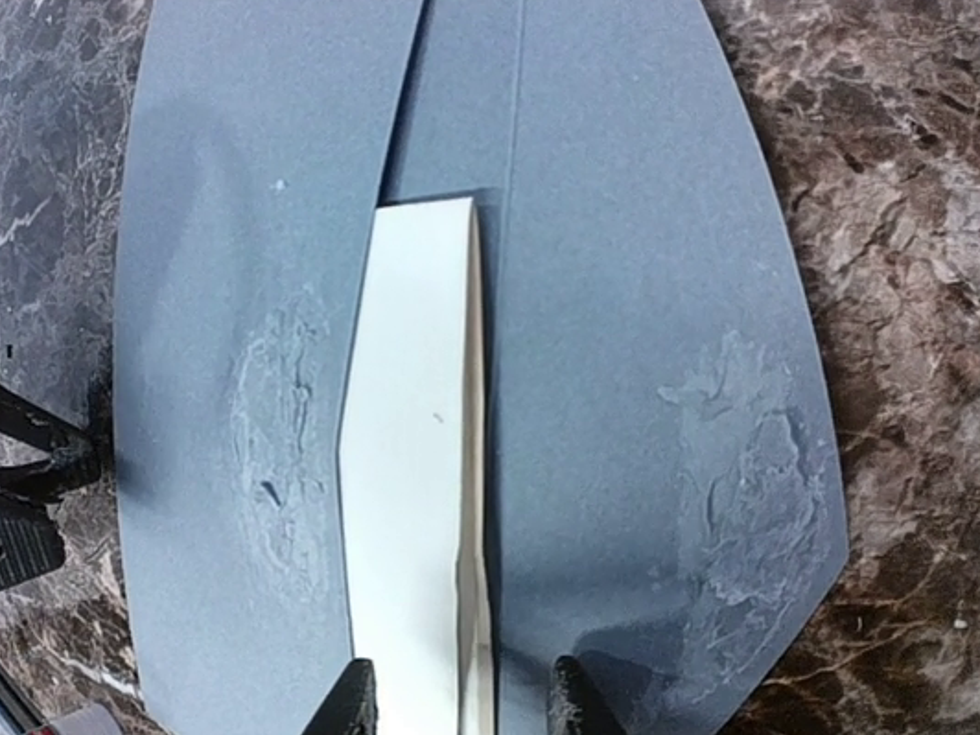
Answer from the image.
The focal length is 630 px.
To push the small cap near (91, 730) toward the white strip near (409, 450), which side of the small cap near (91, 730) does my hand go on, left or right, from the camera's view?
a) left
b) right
a
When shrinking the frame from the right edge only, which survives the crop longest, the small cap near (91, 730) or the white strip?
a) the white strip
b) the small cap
b
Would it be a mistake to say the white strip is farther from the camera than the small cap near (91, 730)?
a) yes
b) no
a
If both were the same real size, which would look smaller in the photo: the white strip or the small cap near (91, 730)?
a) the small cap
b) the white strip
a
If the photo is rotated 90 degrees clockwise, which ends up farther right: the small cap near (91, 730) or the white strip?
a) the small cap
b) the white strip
b
